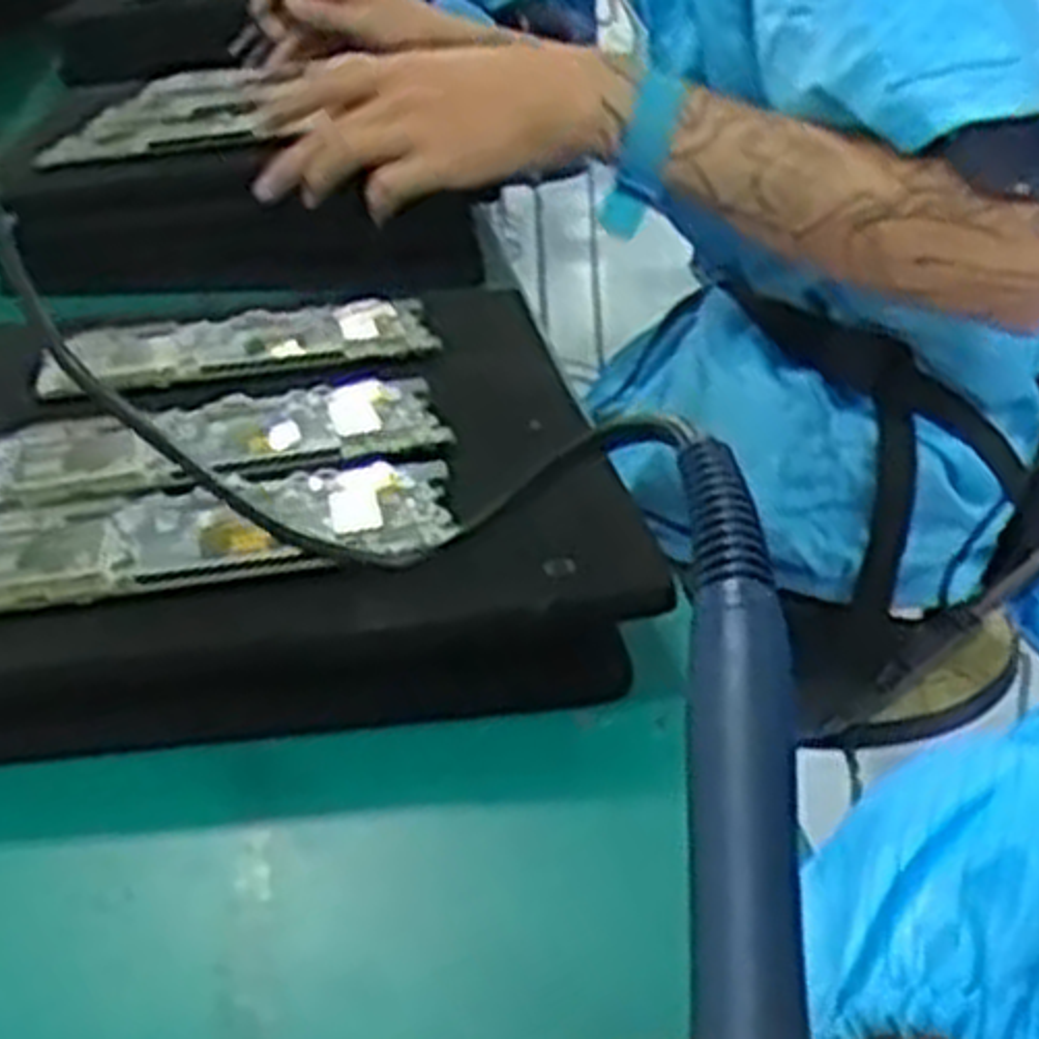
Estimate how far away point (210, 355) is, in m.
0.683
